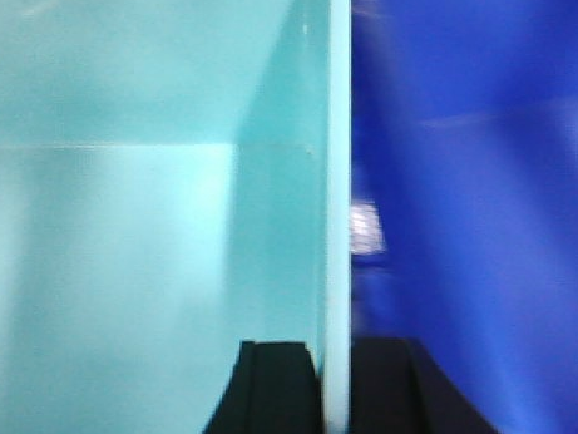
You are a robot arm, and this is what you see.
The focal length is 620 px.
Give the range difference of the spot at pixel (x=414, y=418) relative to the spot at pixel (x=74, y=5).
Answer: Approximately -0.149m.
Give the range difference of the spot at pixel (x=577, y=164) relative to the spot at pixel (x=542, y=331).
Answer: Approximately 0.090m.
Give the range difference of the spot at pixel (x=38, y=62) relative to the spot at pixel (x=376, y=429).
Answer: Approximately 0.153m.
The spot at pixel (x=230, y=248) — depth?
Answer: Approximately 0.230m.
